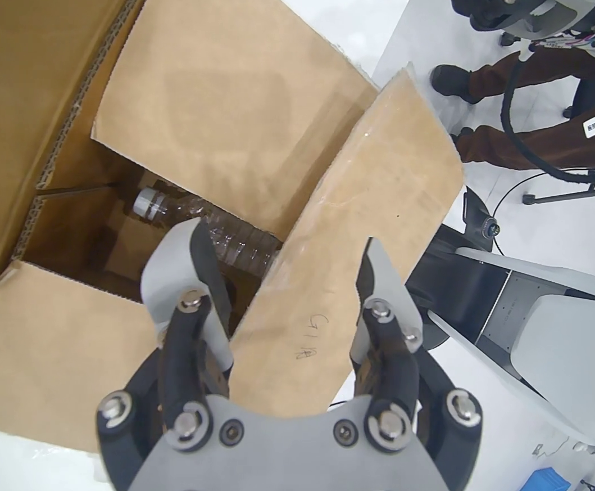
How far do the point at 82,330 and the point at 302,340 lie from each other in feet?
0.44

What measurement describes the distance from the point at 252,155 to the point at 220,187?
0.03 meters

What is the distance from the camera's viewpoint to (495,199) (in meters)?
1.27

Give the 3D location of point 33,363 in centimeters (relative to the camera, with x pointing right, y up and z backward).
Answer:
(-15.1, -6.8, -14.1)

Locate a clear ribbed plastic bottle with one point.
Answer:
[244,238]

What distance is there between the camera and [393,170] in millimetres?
173

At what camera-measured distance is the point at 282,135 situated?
166 millimetres

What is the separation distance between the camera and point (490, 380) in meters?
1.69

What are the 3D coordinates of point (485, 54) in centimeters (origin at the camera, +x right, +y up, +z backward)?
(76.6, 77.9, -103.6)

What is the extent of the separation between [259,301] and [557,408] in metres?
0.48

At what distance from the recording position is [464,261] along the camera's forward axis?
74.9cm

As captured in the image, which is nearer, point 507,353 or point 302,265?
point 302,265

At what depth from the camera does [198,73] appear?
143mm

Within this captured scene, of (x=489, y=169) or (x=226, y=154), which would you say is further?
(x=489, y=169)

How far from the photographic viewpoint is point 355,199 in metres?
0.17

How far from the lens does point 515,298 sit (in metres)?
0.66

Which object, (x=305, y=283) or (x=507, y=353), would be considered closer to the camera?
(x=305, y=283)

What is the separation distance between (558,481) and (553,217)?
107.51 inches
